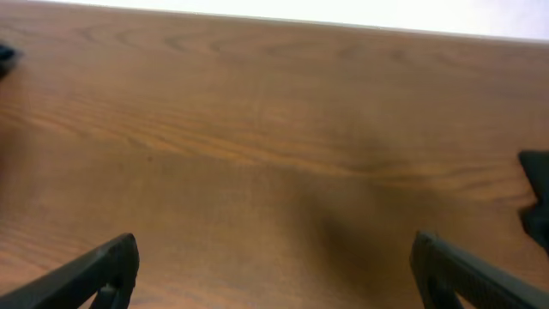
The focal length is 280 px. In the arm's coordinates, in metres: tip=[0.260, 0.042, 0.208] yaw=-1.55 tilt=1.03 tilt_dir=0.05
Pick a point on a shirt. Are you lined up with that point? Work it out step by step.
Shirt: at (537, 204)
Where the gripper would land if lowered vertically: below the image
Error right in the image ≈ 0.300 m
Error up in the image ≈ 0.110 m
Image right, in the arm's axes = (cos(yaw), sin(yaw)) = (cos(-1.55), sin(-1.55)) = (0.021, -1.000)
Image up, in the arm's axes = (-sin(yaw), cos(yaw)) = (1.000, 0.021)
Move = error right × image right + error up × image up = 0.300 × (0.021, -1.000) + 0.110 × (1.000, 0.021) = (0.116, -0.298) m
New position = tip + move = (0.260, 0.042) + (0.116, -0.298) = (0.376, -0.256) m
Distance to move = √(0.116² + (-0.298)²) = 0.320 m
Lined up (within 0.02 m)? 0.320 ≥ 0.02, so no
